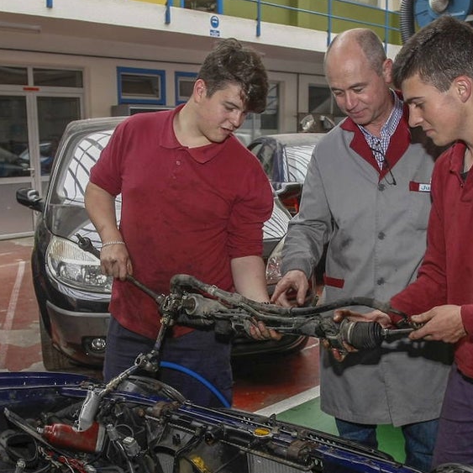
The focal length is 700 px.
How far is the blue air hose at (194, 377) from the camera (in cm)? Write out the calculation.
Endpoints: (161, 361), (231, 405)
True span ~ 31.0 cm
Span in the image = sqrt((231 - 161)**2 + (405 - 361)**2) = 83 px
Depth = focal length * true span / span in the image = 700 * 31.0 / 83 = 261.4 cm
